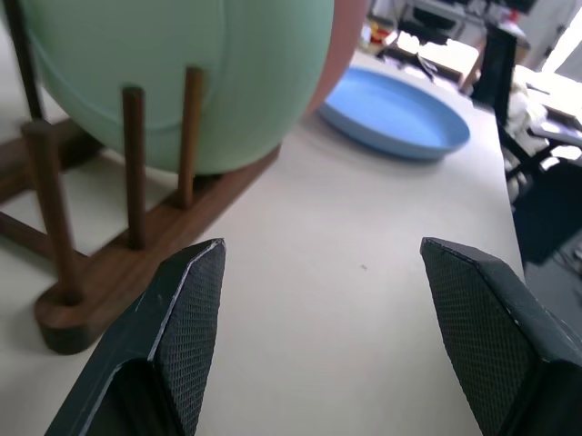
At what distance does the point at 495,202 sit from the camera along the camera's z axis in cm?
35.4

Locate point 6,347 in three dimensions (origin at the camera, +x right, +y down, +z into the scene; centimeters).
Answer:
(-12.0, 5.4, 14.9)

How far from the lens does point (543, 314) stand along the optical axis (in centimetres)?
6.3

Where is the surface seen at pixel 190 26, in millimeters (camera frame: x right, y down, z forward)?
(-43, -83, 153)

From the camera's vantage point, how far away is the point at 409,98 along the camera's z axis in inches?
19.56

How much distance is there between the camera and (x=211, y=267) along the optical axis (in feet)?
0.299

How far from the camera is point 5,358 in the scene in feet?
0.477

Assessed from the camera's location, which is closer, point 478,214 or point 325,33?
point 325,33

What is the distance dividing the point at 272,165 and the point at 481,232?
7.35 inches

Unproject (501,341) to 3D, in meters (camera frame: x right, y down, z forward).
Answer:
(0.039, 0.023, 0.065)

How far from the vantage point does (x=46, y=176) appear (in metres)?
0.115

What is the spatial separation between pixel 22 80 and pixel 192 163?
113 millimetres

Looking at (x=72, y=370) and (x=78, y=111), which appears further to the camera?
(x=78, y=111)

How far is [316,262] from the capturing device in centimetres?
22.8

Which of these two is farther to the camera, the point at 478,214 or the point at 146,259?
the point at 478,214

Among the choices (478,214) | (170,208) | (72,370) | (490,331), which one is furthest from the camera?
(478,214)

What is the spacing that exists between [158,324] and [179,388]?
13 mm

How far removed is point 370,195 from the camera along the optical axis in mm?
303

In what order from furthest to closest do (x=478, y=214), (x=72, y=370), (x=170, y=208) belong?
(x=478, y=214) → (x=170, y=208) → (x=72, y=370)

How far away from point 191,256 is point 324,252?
16.1 cm

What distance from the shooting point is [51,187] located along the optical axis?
118 mm

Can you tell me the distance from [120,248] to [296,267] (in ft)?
0.328

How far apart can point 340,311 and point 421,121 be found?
344 mm
